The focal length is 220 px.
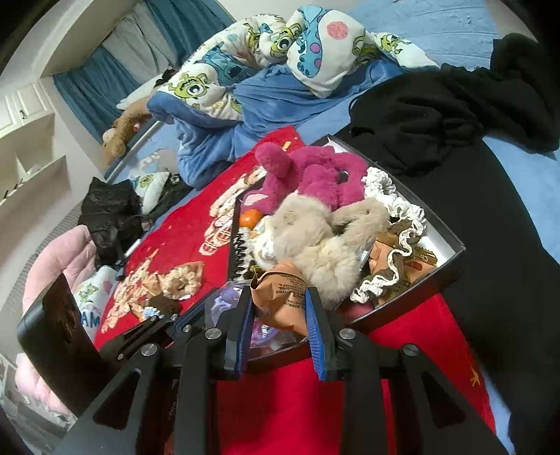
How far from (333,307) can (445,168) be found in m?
0.21

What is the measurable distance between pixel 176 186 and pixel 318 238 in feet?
3.90

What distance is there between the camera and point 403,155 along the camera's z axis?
0.21m

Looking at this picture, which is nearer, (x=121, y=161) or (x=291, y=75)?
(x=291, y=75)

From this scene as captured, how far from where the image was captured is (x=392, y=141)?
8.59 inches

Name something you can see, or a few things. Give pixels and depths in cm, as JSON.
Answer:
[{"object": "black box", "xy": [451, 260], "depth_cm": 10.4}, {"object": "tan snack packet", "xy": [280, 291], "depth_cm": 11.7}, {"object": "black bag", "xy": [109, 213], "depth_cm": 103.0}]

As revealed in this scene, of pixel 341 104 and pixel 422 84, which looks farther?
pixel 341 104

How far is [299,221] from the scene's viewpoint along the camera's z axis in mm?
159

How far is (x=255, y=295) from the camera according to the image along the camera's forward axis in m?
0.11

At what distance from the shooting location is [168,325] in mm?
150

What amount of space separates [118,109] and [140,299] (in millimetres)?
1990

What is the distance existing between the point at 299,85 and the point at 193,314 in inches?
34.70

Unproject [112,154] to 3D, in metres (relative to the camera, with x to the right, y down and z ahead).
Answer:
(-1.208, -0.603, 1.134)

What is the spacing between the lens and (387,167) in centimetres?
24.7

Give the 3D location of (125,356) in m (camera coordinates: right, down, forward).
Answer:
(-0.122, 0.095, 0.120)

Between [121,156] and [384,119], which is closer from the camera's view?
[384,119]

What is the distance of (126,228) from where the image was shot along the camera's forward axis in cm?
101.9

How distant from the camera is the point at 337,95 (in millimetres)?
675
